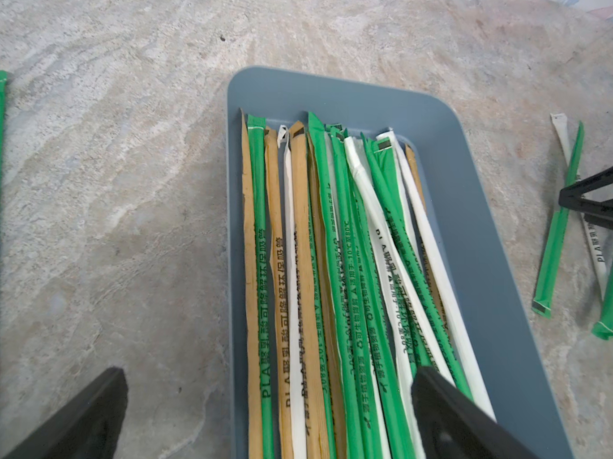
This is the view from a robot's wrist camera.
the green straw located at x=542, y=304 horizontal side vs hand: right
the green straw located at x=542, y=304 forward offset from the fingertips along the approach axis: 12.3 centimeters
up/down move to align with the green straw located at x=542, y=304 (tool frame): 9.0 centimeters down
